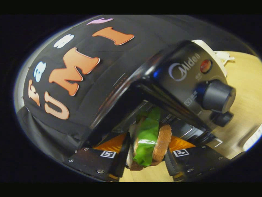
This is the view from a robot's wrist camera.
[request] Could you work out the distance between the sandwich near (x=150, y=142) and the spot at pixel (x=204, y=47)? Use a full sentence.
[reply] In the real scene, the sandwich near (x=150, y=142) and the spot at pixel (x=204, y=47) are separated by 21.7 cm, point to point.
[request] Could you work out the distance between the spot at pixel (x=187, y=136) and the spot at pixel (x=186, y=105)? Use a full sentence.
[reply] In the real scene, the spot at pixel (x=187, y=136) and the spot at pixel (x=186, y=105) are separated by 11.1 cm, point to point.
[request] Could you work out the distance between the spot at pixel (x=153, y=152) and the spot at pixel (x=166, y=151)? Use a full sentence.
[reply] In the real scene, the spot at pixel (x=153, y=152) and the spot at pixel (x=166, y=151) are separated by 1.4 cm, point to point.
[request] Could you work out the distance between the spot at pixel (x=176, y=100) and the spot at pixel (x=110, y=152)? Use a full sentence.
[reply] In the real scene, the spot at pixel (x=176, y=100) and the spot at pixel (x=110, y=152) are separated by 7.8 cm, point to point.
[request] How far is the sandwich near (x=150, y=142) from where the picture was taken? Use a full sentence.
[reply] The camera is separated from the sandwich near (x=150, y=142) by 7.9 cm.
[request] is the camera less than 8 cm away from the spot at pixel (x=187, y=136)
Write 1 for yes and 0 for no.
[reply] 0
